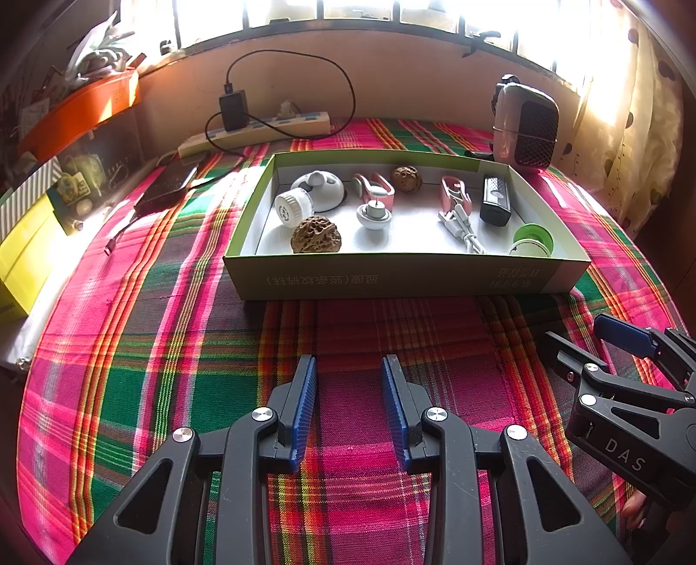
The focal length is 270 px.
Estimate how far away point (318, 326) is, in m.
0.14
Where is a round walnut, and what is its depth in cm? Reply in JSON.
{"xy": [315, 235], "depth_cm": 15.2}
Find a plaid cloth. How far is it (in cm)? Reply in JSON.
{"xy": [174, 348], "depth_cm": 13.3}
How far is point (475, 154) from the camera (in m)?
0.32
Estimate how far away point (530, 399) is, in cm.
11.2
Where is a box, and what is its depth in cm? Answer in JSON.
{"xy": [405, 278], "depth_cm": 14.0}
